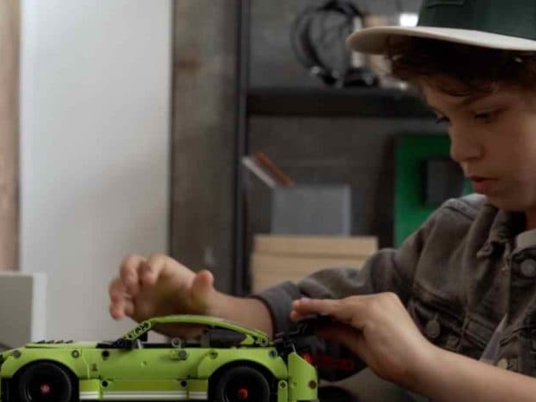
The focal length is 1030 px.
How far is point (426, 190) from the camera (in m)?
2.801
